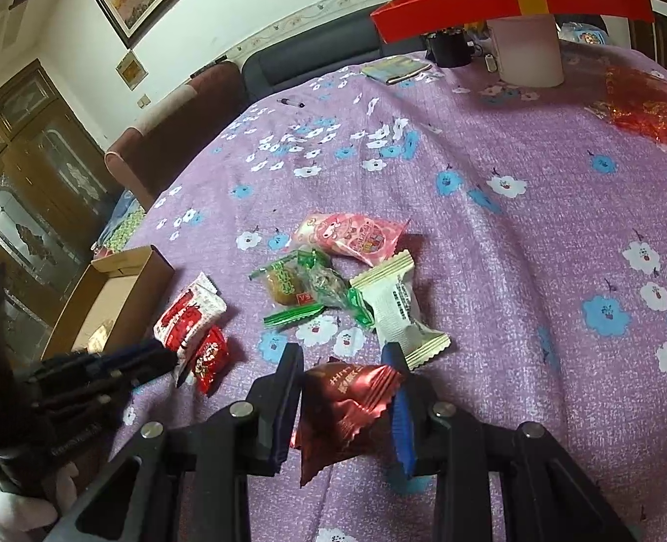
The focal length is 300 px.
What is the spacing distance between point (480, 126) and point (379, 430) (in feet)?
0.812

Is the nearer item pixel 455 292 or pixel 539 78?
pixel 455 292

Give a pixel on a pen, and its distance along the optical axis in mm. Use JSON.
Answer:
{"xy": [291, 103], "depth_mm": 507}

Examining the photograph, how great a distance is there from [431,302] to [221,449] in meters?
0.123

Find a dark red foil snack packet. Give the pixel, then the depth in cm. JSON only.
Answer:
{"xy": [345, 410], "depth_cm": 8.5}

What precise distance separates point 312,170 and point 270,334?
0.559ft

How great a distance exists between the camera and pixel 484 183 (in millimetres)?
182

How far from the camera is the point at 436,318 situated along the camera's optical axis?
14.5 cm

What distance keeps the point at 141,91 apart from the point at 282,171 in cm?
256.0

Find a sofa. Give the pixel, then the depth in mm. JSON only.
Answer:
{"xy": [306, 58], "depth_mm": 1220}

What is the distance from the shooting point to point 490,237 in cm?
13.7

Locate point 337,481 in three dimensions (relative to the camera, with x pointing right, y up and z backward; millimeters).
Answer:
(1, -95, -113)

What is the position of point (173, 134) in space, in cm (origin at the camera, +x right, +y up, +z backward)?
(-79.4, 67.4, -123.8)

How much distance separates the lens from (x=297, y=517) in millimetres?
107

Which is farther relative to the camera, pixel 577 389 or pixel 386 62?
pixel 386 62

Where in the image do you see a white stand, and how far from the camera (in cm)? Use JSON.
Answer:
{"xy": [529, 53], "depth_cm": 20.7}

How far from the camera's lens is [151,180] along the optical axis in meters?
1.185

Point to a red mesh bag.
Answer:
(645,107)

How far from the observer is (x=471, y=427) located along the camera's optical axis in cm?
6.8

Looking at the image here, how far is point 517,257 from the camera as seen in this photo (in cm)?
12.5

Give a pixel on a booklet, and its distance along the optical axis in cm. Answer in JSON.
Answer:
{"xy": [397, 69], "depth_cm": 39.4}

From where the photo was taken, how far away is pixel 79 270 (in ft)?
7.511

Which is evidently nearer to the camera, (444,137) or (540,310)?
(540,310)
